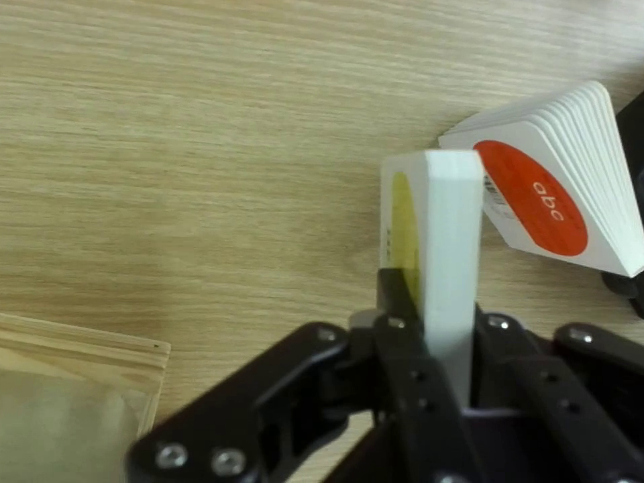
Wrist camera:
Would you say the yellow book at pixel (454,221) or the spot at pixel (565,426) is farther from the camera? The farther one is the yellow book at pixel (454,221).
What depth would a depth sensor at the camera report for the spot at pixel (120,323)? It's 28.4 centimetres away.
At what distance from the camera does the spot at pixel (367,39) appear? Approximately 28.9 centimetres.
Distance of the spot at pixel (219,345) from the lens? Looks like 29.6 centimetres.
Camera-to-spot at pixel (297,323) range? I'd say 30.4 centimetres.
